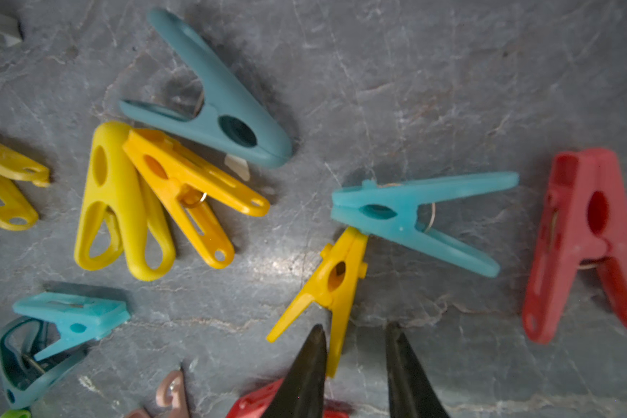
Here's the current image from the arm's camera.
For a straight-on approach to the light blue clothespin @ (408,216), what lateral and vertical repositioning does the gripper need first (millimeters)? right: 17 mm, up: 51 mm
Which is closer to the end-of-arm tool, the red clothespin @ (588,246) or the yellow clothespin @ (337,277)? the yellow clothespin
